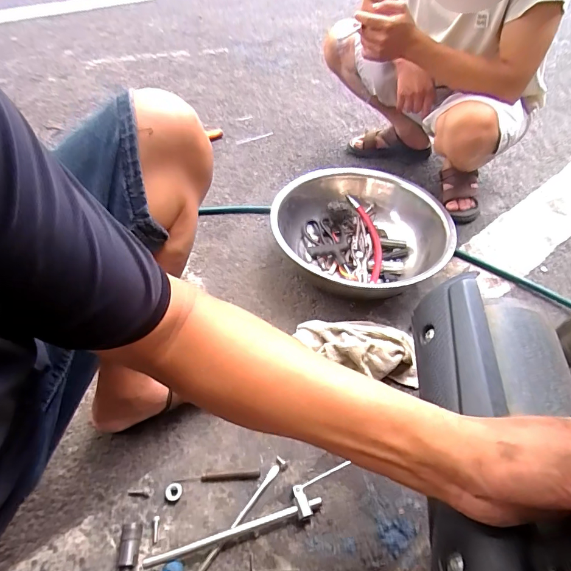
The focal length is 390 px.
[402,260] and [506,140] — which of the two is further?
[402,260]

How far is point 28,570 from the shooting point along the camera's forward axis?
51.3 cm

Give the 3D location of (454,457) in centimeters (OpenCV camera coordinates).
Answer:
(10.0, 10.1, 23.3)

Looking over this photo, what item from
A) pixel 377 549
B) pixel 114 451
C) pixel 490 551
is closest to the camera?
pixel 490 551

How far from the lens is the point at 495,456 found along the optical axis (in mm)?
222

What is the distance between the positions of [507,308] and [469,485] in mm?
215

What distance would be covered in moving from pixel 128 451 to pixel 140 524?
111 millimetres

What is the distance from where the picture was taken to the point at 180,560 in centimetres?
51.9

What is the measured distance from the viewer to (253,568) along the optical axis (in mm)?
526

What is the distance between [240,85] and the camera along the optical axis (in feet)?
4.96

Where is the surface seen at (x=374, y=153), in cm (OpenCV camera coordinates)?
(26.8, -40.1, 119.4)

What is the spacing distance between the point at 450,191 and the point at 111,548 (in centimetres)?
100.1

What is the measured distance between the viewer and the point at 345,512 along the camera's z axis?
1.866 ft

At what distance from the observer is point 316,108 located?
1459 mm

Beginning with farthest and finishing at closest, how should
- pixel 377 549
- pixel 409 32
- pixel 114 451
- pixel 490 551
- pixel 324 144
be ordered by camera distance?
pixel 324 144 > pixel 409 32 > pixel 114 451 > pixel 377 549 > pixel 490 551

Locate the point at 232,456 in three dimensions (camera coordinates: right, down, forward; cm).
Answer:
(-8.2, 26.6, 61.3)

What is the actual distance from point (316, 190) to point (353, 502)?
688 mm

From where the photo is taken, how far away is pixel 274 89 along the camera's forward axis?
1443mm

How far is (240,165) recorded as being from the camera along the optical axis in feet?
3.75

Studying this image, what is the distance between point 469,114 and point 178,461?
0.79 meters

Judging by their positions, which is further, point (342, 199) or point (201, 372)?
point (342, 199)

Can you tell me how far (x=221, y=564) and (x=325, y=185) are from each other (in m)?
0.79

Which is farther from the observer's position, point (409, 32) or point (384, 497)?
point (409, 32)
